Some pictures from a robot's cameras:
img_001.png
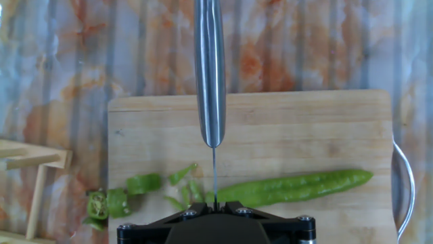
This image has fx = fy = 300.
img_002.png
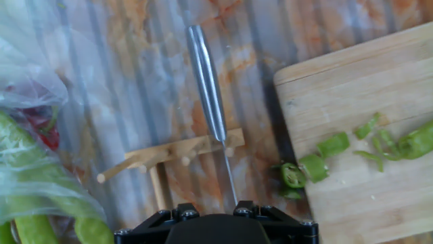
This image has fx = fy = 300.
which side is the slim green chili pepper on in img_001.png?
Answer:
Left
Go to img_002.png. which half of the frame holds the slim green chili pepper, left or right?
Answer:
Right
